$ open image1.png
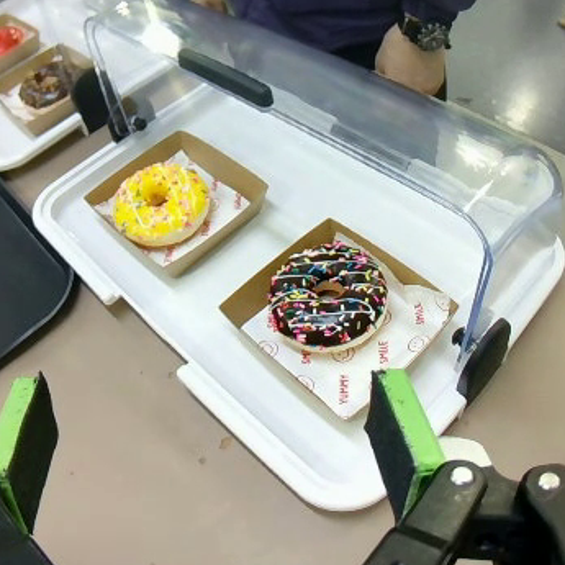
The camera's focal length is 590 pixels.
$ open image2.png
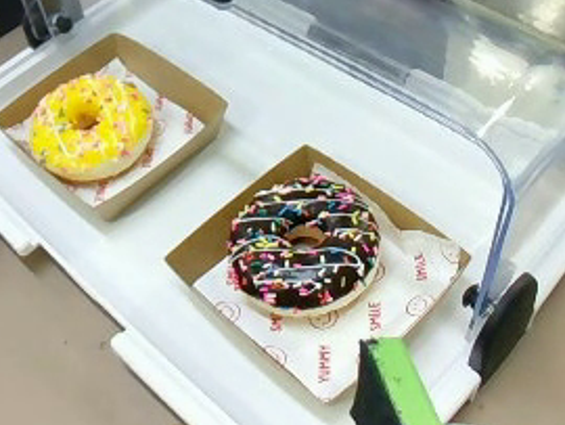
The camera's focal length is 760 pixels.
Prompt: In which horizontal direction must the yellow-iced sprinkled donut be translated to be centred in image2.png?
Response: Right

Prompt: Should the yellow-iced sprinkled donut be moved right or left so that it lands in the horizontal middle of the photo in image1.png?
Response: Right

